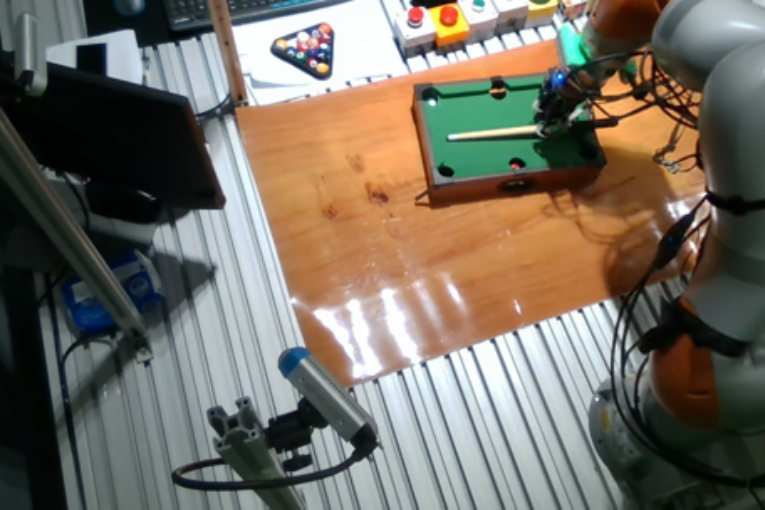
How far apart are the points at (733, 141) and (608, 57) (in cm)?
45.8
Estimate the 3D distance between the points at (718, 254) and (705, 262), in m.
0.030
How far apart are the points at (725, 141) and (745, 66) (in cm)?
8.3
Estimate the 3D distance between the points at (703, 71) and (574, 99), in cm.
40.5
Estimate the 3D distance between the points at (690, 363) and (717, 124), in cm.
30.7
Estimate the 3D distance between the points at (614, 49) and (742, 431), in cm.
60.8
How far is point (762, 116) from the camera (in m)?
0.806
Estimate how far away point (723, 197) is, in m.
0.886
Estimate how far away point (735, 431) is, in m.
0.969
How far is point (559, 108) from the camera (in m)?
1.408
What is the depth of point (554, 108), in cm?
141.4
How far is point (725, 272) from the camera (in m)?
0.921
